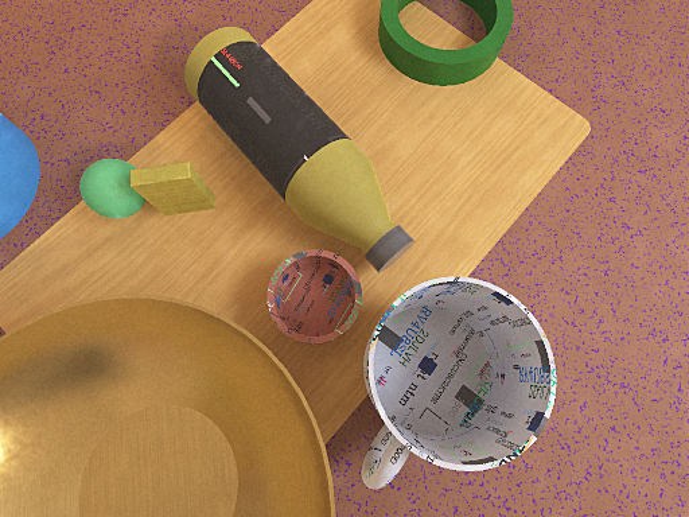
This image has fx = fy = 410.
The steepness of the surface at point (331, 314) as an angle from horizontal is 0°.
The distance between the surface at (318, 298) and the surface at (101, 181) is 0.15 meters.
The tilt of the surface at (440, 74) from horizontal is 90°.
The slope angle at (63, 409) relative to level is 33°.
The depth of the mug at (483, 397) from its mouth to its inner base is 0.08 meters.
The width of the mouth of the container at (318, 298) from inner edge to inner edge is 0.05 meters.
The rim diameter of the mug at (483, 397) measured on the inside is 0.08 meters.
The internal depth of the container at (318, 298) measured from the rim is 0.02 meters.
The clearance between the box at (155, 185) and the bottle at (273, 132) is 0.03 meters.
